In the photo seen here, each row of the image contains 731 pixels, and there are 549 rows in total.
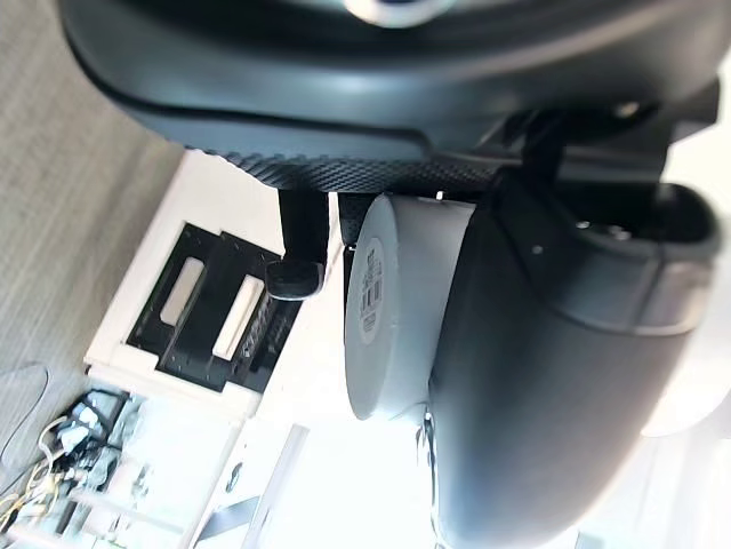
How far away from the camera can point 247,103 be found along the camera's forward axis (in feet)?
0.151

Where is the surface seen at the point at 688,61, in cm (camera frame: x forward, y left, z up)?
(4.0, -3.6, 2.7)

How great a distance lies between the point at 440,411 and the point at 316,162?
0.201ft

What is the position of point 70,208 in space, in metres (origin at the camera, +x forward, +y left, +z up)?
(1.037, 0.966, 0.256)

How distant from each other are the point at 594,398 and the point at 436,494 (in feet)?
0.124

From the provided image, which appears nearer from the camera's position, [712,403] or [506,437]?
[506,437]

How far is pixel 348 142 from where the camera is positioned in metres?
0.053

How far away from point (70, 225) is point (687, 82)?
1.460 m

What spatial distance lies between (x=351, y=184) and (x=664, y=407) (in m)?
0.104

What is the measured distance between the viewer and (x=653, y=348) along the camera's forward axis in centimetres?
4.4

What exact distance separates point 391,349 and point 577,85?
5.5 centimetres

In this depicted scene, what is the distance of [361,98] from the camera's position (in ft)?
0.145

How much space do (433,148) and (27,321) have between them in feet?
4.938

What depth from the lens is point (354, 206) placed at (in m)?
0.132

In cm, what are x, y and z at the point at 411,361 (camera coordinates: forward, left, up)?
(7.4, -0.6, -1.5)

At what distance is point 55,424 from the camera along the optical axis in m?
1.352

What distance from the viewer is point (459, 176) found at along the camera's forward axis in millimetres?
84

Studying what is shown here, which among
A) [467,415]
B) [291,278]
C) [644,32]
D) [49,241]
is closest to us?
[644,32]

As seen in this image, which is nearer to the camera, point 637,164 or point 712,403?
point 637,164

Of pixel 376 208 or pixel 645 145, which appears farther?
pixel 376 208

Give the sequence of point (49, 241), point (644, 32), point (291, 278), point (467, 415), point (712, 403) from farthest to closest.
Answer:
point (49, 241) > point (291, 278) > point (712, 403) > point (467, 415) > point (644, 32)

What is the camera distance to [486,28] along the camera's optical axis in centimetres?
3.8

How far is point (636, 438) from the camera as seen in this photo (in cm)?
5.3
